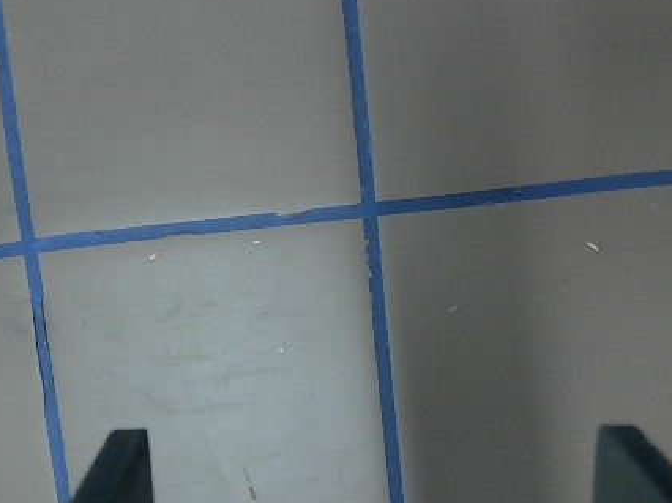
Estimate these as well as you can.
- Could you tell me how far apart the surface at x=204, y=404 and the surface at x=265, y=399 really are?
- 4.4 centimetres
- distance from camera to the surface at x=93, y=68?
- 50.2 centimetres
- What's the camera depth reading for the surface at x=204, y=404?
- 51.9 centimetres
